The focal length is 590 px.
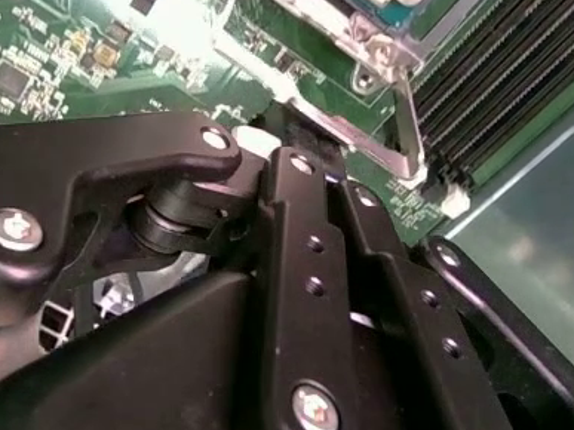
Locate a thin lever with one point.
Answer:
(408, 119)

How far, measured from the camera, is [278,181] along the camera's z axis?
0.115 metres

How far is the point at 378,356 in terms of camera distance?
0.094 m

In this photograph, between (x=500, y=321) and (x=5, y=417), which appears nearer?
(x=5, y=417)

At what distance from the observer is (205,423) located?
67 millimetres

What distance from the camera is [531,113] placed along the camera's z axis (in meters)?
0.205

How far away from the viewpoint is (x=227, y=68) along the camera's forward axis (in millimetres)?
198

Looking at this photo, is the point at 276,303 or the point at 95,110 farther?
the point at 95,110

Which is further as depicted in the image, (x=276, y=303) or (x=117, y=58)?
(x=117, y=58)

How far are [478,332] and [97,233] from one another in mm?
73

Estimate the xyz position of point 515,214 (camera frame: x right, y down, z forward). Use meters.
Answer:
(0.079, -0.001, 0.208)

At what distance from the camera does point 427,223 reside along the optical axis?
236mm

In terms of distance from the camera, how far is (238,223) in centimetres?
12.1

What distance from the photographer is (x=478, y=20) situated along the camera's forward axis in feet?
0.614

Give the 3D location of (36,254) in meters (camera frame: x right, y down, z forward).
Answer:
(-0.031, 0.005, 0.071)

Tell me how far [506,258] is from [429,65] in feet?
0.227

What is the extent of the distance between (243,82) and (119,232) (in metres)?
0.103

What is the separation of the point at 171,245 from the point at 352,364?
5.2 cm
